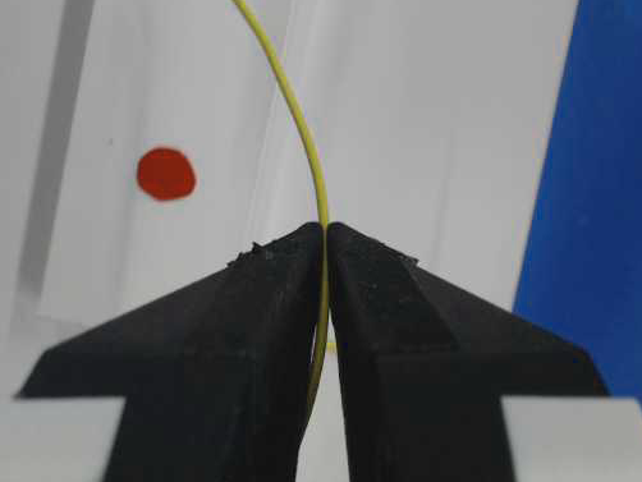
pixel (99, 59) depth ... 22.8 cm.
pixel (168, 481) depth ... 6.3 cm.
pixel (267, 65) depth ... 23.1 cm.
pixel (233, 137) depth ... 23.2 cm.
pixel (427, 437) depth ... 6.9 cm.
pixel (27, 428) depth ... 6.8 cm.
